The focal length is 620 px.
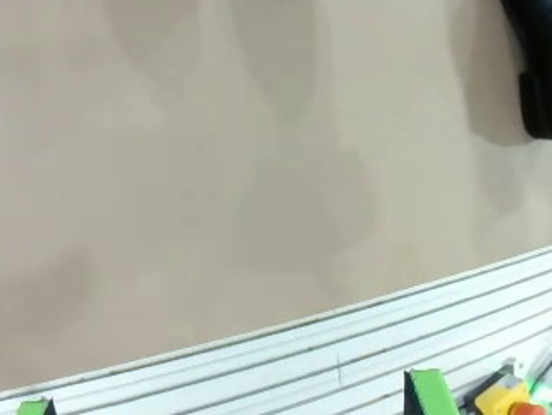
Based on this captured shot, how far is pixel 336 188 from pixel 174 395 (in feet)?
0.889

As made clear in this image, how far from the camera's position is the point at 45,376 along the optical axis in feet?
1.370

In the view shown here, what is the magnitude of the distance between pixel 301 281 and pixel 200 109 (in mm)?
166

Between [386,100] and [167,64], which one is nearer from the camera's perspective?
[167,64]

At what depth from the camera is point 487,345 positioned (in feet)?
2.729

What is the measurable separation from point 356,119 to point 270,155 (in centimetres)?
9.3

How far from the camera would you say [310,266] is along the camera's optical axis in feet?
1.724

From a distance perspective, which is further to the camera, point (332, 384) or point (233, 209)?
point (332, 384)

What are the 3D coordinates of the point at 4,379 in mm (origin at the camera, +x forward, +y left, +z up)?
(403, 192, -122)

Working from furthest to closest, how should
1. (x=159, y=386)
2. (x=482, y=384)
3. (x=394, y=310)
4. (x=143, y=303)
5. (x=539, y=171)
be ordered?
(x=482, y=384), (x=394, y=310), (x=539, y=171), (x=159, y=386), (x=143, y=303)

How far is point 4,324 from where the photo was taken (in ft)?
1.324

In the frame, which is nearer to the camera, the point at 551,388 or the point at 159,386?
the point at 159,386

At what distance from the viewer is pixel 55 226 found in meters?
0.421

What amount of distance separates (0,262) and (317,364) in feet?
1.323

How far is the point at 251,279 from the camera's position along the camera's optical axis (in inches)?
19.64

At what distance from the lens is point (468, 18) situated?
0.618m

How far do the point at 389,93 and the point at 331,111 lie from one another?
69mm

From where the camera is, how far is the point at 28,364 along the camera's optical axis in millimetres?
412

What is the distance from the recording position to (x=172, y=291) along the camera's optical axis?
0.466 m

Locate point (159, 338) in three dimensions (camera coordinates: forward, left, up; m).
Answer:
(0.460, 0.088, -0.099)

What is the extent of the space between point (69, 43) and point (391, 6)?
11.92 inches

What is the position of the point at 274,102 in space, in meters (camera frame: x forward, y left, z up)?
(0.505, 0.001, 0.086)

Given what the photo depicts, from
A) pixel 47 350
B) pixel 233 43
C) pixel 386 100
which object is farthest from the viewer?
pixel 386 100
